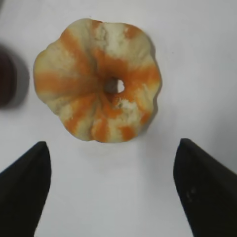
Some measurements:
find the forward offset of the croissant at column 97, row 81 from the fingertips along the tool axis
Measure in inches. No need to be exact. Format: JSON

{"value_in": 3}

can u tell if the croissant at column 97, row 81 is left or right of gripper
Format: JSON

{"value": "left"}

